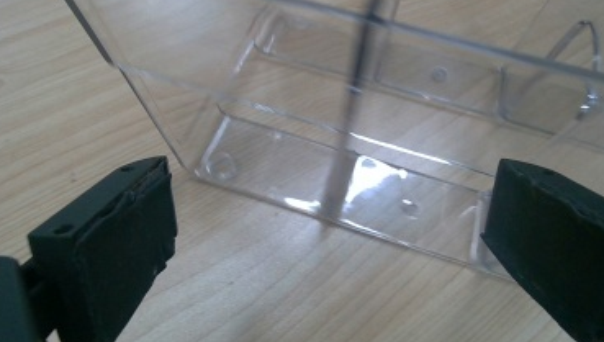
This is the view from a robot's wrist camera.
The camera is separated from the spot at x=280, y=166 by 19.6 centimeters.
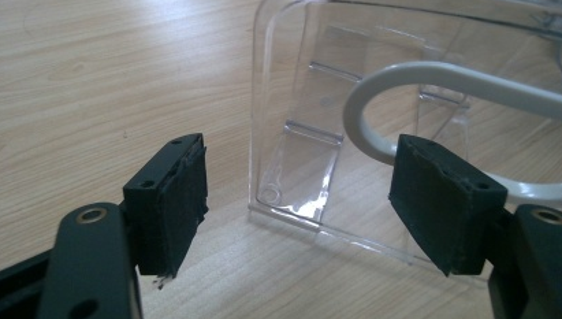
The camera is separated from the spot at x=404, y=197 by 9.8 centimeters.
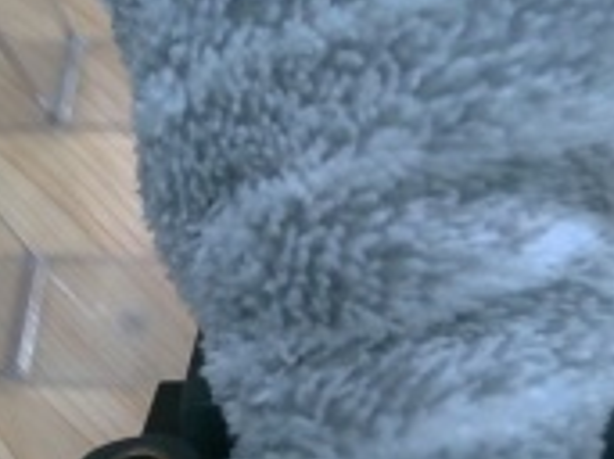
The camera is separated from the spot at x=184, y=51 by 6.8 centimeters.
